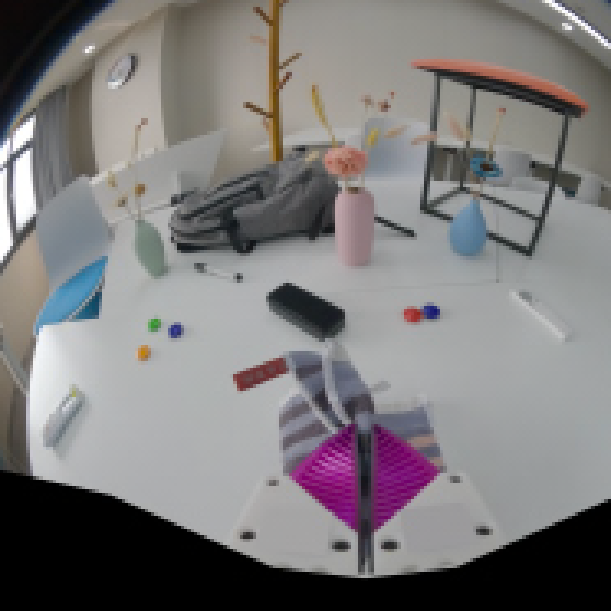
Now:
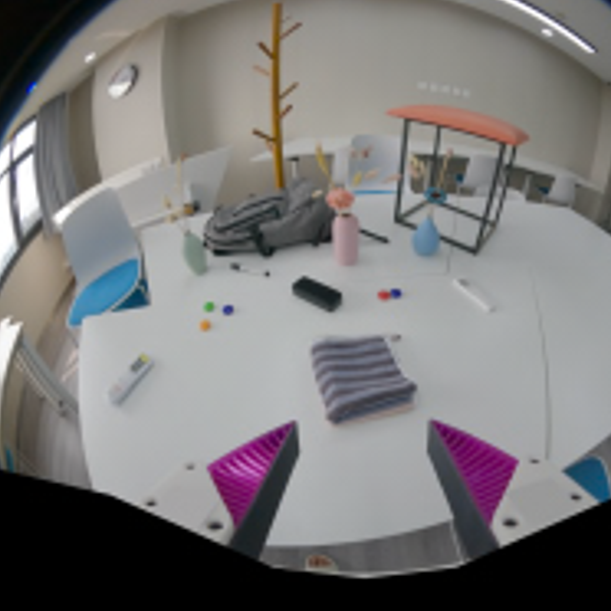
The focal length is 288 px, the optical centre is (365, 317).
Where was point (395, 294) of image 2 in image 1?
[430, 312]
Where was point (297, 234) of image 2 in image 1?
[285, 222]
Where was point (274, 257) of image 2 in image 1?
[253, 255]
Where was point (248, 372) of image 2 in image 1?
[187, 440]
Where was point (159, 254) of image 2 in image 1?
[125, 251]
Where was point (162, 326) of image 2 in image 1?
[102, 349]
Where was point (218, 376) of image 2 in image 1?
[149, 438]
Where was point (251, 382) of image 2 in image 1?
[190, 459]
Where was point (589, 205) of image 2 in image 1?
out of view
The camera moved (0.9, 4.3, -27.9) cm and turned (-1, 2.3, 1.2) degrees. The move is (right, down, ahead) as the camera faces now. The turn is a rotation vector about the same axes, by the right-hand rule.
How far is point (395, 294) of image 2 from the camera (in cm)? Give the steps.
Same point in image 1: (430, 312)
Lens distortion: small
With the camera's turn undone = (430, 312) rotated by (1, -2.3, -1.2) degrees = (418, 306)
Shift in x = 418 - 395 = 23 px
Pixels from centre = 418 - 365 = 53 px
Depth = (focal length * move right - pixels from centre * move ahead) / shift = (288 * 0.9 - 53 * (-27.9)) / 23 = (259.2 - (-1478.7)) / 23 = 1737.9 / 23 = 75.6 cm
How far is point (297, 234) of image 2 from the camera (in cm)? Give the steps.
Same point in image 1: (285, 222)
Lens distortion: too large to triangulate
Depth: about 87.7 cm
